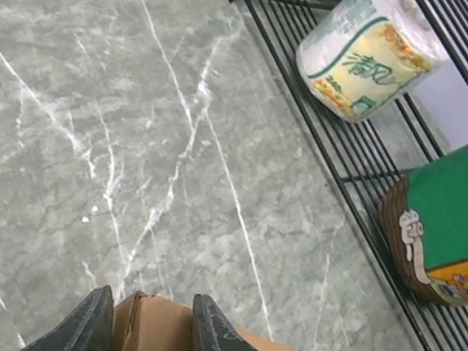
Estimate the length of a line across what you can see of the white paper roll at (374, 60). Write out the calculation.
True size: about 9.3 cm
Edges: (336, 7), (398, 93)
Apparent size = sqrt((398 - 336)^2 + (93 - 7)^2) = 106 px
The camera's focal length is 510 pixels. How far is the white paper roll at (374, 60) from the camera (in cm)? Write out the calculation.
Distance from the camera = focal length * true size / apparent size = 510 * 9.3 / 106 = 44.7 cm
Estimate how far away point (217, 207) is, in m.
0.367
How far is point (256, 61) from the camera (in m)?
0.476
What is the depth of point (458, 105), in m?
0.635
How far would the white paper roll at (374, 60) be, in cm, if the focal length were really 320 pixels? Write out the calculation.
Distance from the camera = focal length * true size / apparent size = 320 * 9.3 / 106 = 28.1 cm
